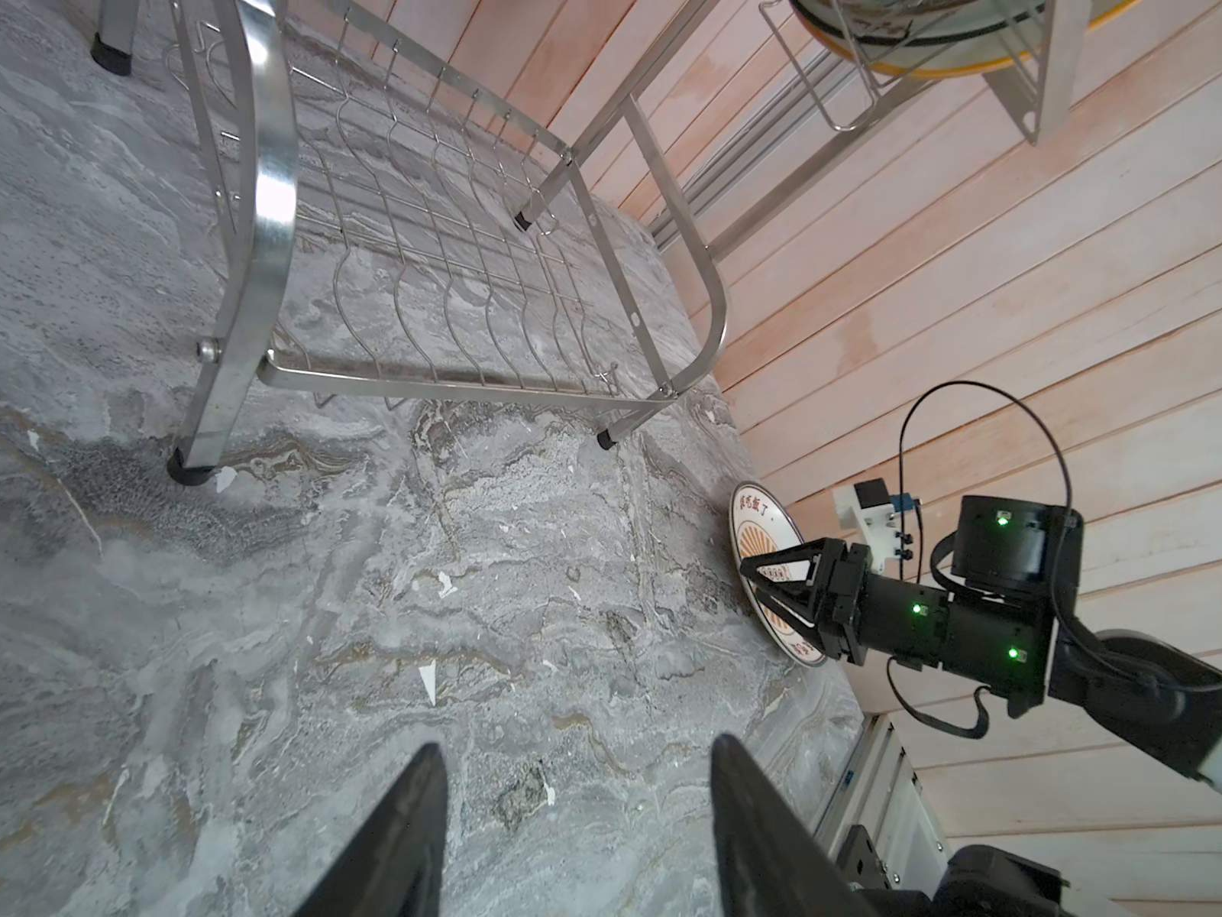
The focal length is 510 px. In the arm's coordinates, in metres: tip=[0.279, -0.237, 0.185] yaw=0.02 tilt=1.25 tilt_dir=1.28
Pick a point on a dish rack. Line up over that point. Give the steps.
Dish rack: pixel (372, 163)
Where the gripper would land: (279, 831)
Gap right in the picture ≈ -0.071 m, after correcting for the viewing angle (in raw pixels, the point is right of the landing spot)
Gap up in the picture ≈ 0.390 m
Picture right, in the arm's axes = (cos(yaw), sin(yaw)) = (cos(0.02), sin(0.02)) = (1.000, 0.020)
Picture up, in the arm's axes = (-sin(yaw), cos(yaw)) = (-0.020, 1.000)
Move = gap right · picture right + gap up · picture up = -0.071 · (1.000, 0.020) + 0.390 · (-0.020, 1.000) = (-0.079, 0.389) m
New position = tip + move = (0.279, -0.237) + (-0.079, 0.389) = (0.200, 0.152) m
Length of the move = √((-0.079)² + 0.389²) = 0.397 m
Already lined up (within 0.02 m)? 0.397 ≥ 0.02, so no
